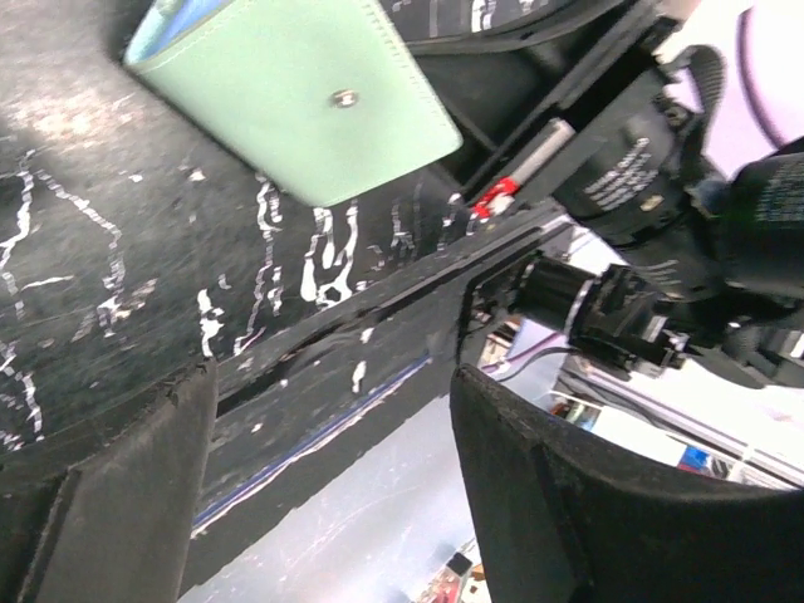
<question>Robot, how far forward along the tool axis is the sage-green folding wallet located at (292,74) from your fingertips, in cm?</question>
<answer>9.2 cm.</answer>
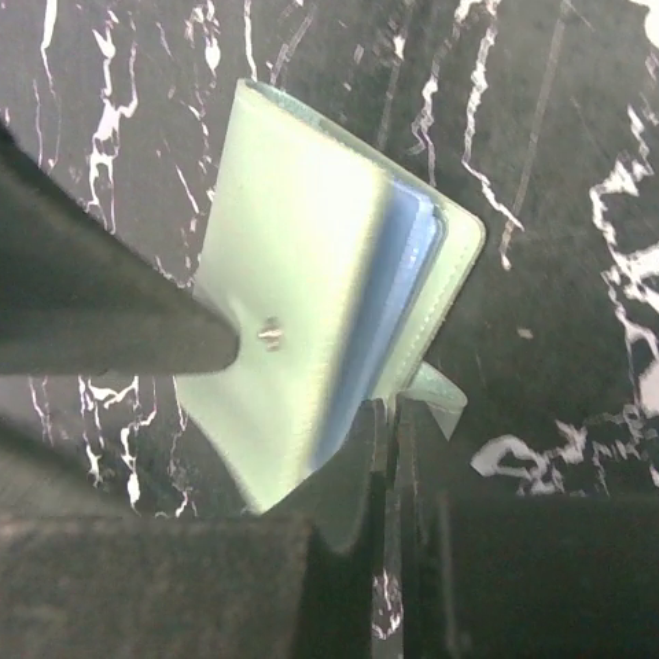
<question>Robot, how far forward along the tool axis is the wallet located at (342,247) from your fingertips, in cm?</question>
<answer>2.0 cm.</answer>
